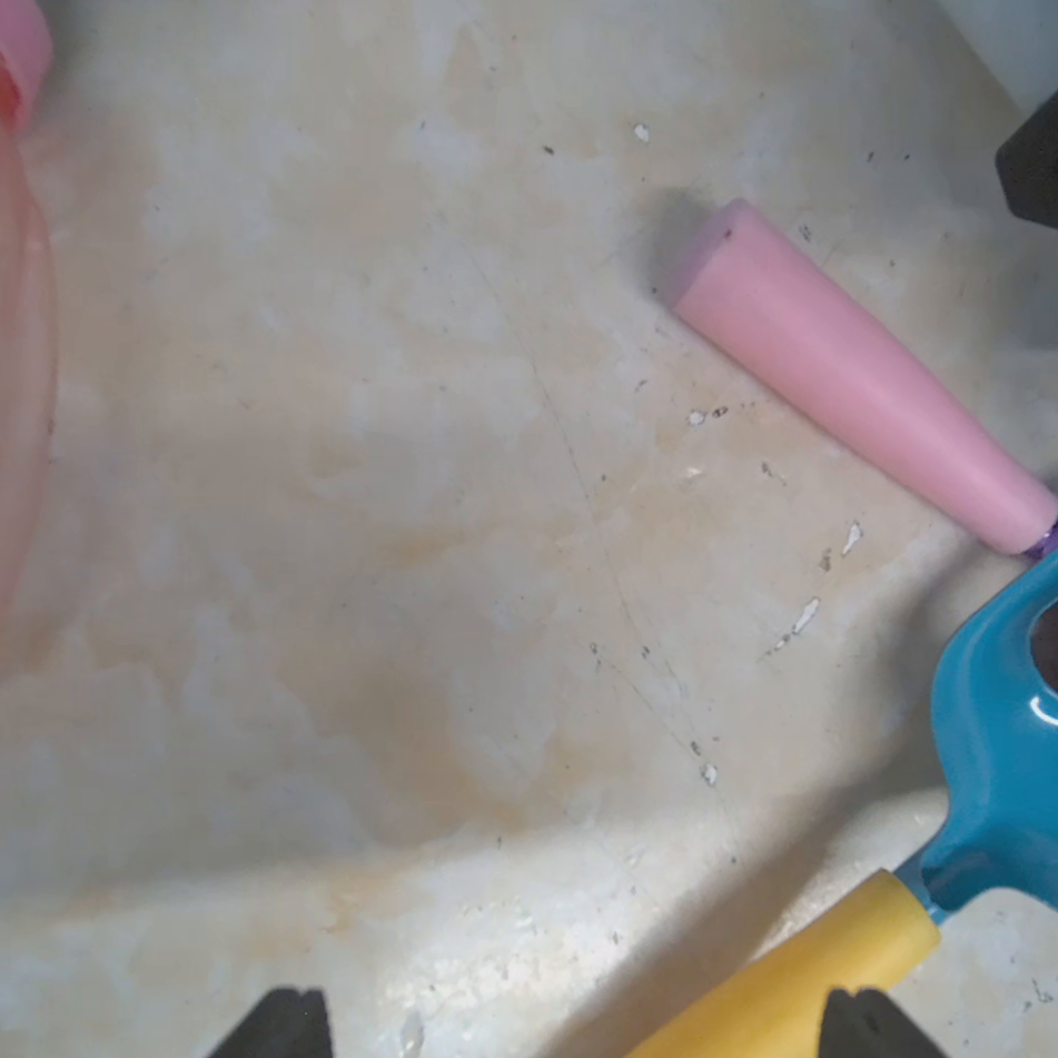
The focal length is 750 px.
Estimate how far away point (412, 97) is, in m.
0.164
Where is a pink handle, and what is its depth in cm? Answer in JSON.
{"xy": [753, 294], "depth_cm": 16.0}
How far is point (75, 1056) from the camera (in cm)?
15.0
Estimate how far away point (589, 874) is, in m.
0.168
